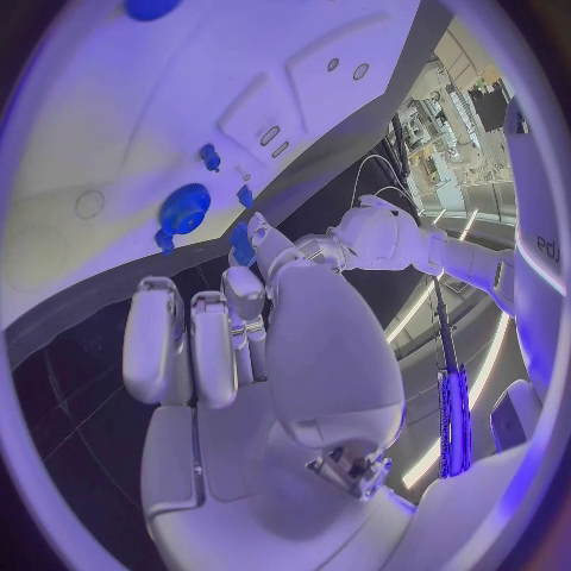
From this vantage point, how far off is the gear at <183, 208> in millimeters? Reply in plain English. 138 millimetres from the camera.
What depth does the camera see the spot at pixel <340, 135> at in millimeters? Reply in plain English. Estimated at 244 millimetres.
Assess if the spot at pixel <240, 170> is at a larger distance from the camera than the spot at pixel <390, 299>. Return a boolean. False
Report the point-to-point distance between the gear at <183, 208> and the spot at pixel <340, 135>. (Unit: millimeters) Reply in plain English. Roughly 292 millimetres.
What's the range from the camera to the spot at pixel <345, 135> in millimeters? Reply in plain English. Its depth is about 254 millimetres.
